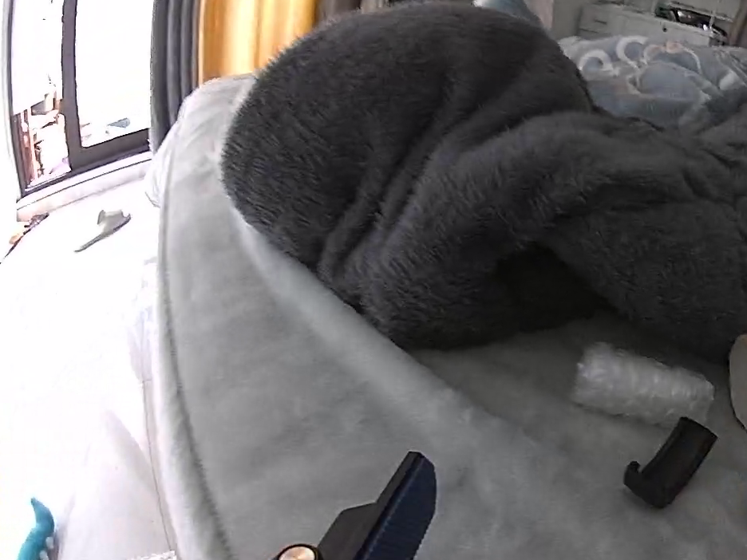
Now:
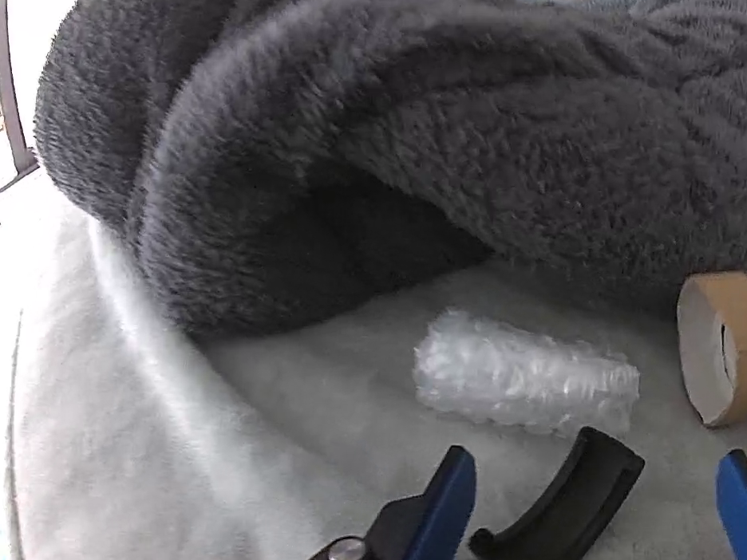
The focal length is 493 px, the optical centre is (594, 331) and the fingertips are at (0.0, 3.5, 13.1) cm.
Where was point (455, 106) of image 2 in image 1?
[620, 220]
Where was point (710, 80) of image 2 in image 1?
out of view
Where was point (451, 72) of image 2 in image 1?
[618, 199]
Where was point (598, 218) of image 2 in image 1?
[691, 295]
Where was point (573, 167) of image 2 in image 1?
[681, 263]
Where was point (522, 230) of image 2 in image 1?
[647, 297]
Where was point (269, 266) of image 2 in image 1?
[480, 301]
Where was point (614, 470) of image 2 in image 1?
[698, 443]
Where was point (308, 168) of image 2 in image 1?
[525, 244]
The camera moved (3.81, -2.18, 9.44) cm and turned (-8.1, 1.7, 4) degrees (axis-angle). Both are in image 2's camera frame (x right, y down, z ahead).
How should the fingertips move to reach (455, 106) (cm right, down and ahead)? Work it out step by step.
Same point in image 1: (620, 220)
Lens distortion: too large to triangulate
Depth by eye ≈ 11.8 cm
Right of the camera ≈ -3.7 cm
Down from the camera ≈ -6.0 cm
Offset = (right, down, depth) − fingertips = (-3.7, -6.0, 11.8) − (0.0, 3.5, 13.1) = (-3.7, -9.5, -1.3) cm
Between the fingers? no
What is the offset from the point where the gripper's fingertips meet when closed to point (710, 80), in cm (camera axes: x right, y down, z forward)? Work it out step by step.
Same point in image 1: out of view, so can't triangulate
Depth by eye ≈ 22.0 cm
Right of the camera ≈ 5.8 cm
Down from the camera ≈ -12.7 cm
Offset = (right, down, depth) − fingertips = (5.8, -12.7, 22.0) − (0.0, 3.5, 13.1) = (5.8, -16.2, 8.9) cm
Between the fingers? no
